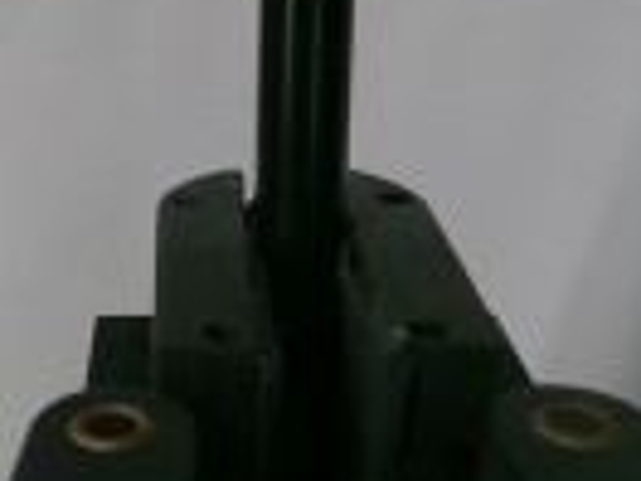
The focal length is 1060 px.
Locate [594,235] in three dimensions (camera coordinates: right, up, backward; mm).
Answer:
(43, 1, -177)

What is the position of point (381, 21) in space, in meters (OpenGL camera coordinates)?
(0.011, 0.042, -0.203)

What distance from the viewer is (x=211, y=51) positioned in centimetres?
21.4

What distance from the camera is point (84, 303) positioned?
0.669 feet

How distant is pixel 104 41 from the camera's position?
0.224 m

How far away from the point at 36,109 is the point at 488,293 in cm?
10.6

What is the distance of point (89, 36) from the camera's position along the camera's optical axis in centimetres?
22.5

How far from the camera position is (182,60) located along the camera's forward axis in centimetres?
21.5

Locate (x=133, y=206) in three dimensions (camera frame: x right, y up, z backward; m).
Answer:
(-0.038, 0.007, -0.208)

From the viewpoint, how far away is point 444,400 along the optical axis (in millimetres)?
73

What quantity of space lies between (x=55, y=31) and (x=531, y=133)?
4.23 inches

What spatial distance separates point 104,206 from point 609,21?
10.0 cm

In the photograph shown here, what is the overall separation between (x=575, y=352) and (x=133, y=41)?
0.363ft

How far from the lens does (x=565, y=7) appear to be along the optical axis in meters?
0.192

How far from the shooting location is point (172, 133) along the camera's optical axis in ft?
0.691

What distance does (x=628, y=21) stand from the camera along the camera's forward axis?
0.615 feet
